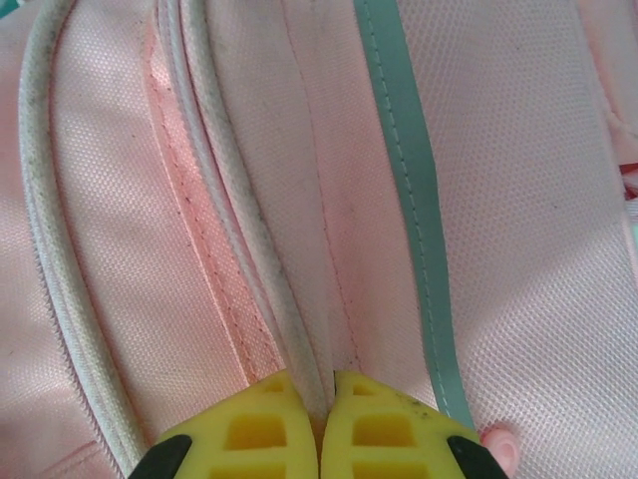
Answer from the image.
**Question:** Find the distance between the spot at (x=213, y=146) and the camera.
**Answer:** 7.5 centimetres

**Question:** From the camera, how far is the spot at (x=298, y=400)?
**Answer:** 7.4 centimetres

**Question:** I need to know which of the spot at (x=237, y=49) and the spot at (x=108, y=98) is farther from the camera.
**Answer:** the spot at (x=108, y=98)

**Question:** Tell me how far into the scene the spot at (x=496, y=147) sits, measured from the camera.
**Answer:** 10.9 centimetres

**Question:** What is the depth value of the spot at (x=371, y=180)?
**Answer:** 10.4 centimetres

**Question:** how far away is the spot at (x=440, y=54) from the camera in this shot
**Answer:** 10.2 centimetres

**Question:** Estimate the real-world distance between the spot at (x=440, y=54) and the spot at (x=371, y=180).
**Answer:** 3.8 centimetres

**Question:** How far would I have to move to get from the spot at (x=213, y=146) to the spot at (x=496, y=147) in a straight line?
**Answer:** 7.8 centimetres

